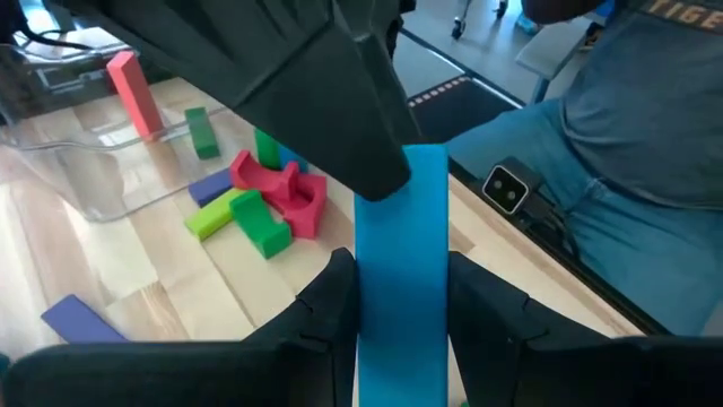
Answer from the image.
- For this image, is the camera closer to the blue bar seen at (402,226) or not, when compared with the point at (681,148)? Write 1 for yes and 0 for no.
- 1
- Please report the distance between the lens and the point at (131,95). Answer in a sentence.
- The z-distance from the camera to the point at (131,95) is 38 centimetres.
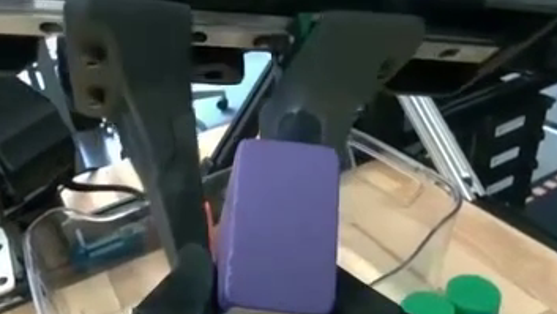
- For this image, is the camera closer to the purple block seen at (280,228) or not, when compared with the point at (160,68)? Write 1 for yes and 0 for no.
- 1
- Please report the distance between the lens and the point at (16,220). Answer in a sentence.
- The z-distance from the camera to the point at (16,220) is 39 centimetres.
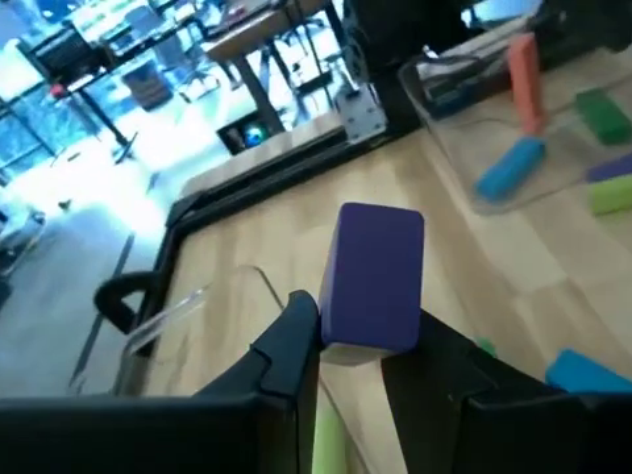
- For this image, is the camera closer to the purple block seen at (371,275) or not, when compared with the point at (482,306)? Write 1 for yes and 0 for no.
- 1
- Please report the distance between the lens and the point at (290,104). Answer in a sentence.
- The z-distance from the camera to the point at (290,104) is 297 centimetres.
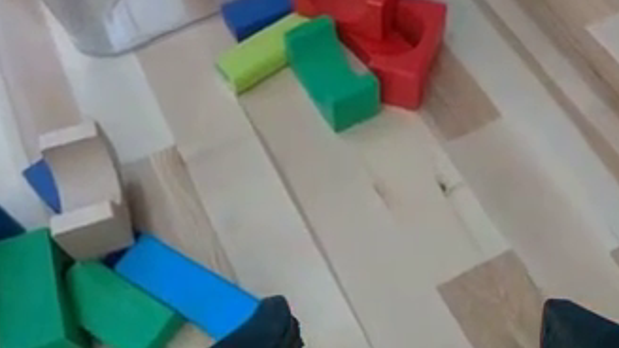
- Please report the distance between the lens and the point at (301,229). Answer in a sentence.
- The z-distance from the camera to the point at (301,229) is 33 centimetres.
